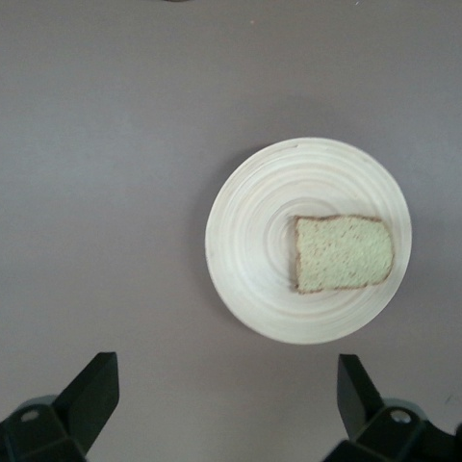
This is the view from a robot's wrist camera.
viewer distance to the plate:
54.6 cm
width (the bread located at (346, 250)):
14.1 cm
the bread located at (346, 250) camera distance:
55.0 cm
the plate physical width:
30.1 cm
